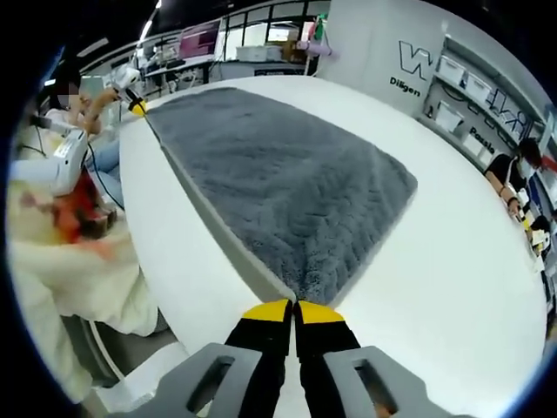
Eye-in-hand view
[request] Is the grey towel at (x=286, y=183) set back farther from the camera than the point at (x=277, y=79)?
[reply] No
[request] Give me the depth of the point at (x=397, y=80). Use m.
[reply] 1.659 metres
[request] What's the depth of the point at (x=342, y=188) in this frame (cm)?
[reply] 22.3 centimetres
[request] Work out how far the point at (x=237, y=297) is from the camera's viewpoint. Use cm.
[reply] 13.6 centimetres
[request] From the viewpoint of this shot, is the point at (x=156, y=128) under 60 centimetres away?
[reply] Yes
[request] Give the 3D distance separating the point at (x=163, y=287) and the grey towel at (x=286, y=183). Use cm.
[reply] 17.7 centimetres
